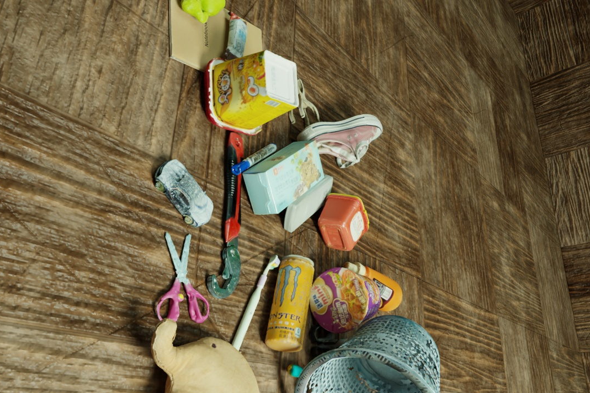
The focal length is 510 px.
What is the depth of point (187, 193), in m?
0.70
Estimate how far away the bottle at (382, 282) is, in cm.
100.3
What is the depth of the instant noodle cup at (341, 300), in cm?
89.8
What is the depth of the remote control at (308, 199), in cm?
91.9
